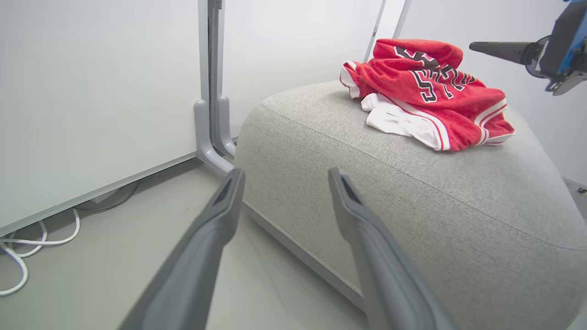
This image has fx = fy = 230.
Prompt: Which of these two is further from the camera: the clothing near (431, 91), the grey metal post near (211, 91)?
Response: The grey metal post

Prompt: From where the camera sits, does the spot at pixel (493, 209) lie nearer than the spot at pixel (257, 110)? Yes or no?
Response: Yes

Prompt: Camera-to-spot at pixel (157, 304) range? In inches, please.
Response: 2.0 inches

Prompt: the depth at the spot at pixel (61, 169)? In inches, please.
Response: 16.7 inches

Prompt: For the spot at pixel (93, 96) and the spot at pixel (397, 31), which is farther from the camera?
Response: The spot at pixel (397, 31)

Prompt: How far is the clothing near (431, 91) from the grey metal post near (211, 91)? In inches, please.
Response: 21.8 inches

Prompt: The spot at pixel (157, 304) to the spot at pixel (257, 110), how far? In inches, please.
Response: 15.9 inches

